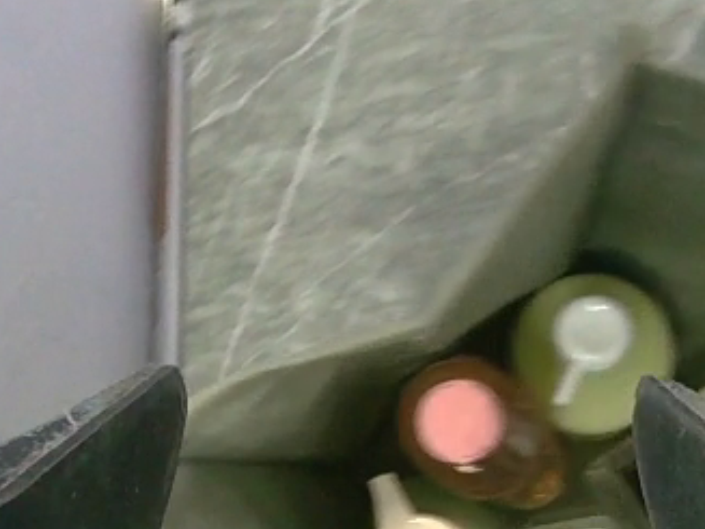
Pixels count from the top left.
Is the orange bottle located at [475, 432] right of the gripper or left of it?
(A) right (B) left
A
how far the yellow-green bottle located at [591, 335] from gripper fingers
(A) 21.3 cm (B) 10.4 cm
A
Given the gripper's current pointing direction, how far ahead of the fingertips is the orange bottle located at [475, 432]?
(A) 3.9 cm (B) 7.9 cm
B
